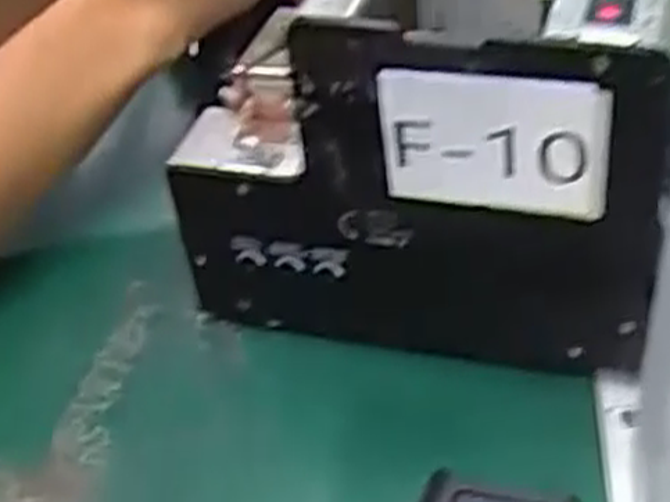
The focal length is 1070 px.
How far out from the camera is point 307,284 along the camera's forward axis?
1.397ft

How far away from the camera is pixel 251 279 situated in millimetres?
434

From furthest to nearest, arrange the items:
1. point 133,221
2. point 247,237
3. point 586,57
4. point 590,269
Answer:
point 133,221, point 247,237, point 590,269, point 586,57

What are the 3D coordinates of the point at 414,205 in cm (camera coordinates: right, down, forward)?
(2.8, -1.6, 38.0)

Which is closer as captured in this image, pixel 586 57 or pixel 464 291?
pixel 586 57

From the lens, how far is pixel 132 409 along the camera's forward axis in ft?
1.395

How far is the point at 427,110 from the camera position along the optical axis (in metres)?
0.352

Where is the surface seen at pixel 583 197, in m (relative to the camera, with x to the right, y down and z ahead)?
(0.084, -0.018, 0.359)

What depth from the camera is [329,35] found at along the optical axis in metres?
0.356

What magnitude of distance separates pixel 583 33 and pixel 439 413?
154 millimetres

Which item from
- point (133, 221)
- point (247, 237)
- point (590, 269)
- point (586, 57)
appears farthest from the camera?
point (133, 221)

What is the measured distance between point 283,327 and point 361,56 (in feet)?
0.444

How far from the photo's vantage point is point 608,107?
1.086 ft

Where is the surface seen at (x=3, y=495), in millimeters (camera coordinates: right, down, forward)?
(-119, 89, 398)

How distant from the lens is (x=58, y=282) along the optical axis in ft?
1.595

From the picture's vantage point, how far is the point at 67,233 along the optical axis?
0.510m

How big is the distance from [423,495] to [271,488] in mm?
55

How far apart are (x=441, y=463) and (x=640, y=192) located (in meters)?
0.122

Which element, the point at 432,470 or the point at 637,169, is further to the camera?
the point at 432,470

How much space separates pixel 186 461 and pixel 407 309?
0.100m

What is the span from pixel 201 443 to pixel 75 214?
160mm

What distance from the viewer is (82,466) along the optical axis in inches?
16.14

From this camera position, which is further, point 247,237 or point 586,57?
point 247,237
